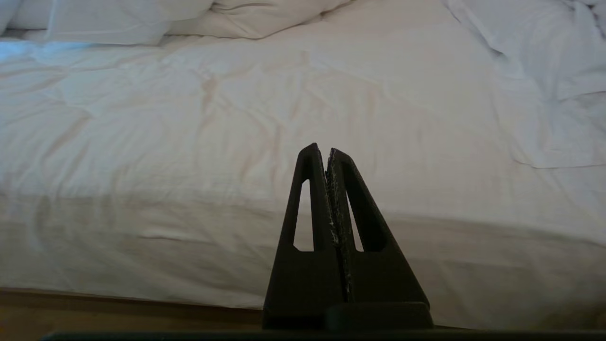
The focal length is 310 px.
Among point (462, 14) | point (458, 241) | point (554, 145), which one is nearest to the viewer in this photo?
point (458, 241)

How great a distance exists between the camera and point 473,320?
0.408 m

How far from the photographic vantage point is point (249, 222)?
0.369 metres

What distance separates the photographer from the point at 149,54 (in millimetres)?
637

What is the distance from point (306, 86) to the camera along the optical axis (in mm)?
502

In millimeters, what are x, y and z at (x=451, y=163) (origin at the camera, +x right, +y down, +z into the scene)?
(176, -11, 361)

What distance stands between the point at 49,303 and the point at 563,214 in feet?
3.488

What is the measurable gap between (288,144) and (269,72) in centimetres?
21.4

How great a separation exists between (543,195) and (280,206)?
0.966ft

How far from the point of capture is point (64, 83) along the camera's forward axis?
1.788ft

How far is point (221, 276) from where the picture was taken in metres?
0.433

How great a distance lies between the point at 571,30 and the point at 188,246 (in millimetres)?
601

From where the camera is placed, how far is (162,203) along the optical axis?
0.381 meters

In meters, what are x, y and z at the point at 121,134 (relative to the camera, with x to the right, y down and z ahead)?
(-0.255, -0.054, 0.427)

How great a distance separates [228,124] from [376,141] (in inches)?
8.02

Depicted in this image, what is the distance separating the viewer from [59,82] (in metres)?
0.549

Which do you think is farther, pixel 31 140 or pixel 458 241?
pixel 31 140

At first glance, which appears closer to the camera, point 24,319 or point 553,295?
point 553,295

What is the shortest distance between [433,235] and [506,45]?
15.62 inches

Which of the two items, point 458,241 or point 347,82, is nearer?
point 458,241

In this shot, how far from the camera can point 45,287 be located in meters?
0.513

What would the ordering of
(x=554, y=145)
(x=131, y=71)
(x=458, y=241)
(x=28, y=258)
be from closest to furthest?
(x=458, y=241)
(x=554, y=145)
(x=28, y=258)
(x=131, y=71)

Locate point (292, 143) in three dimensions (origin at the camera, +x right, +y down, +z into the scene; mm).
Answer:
(-14, -38, 400)
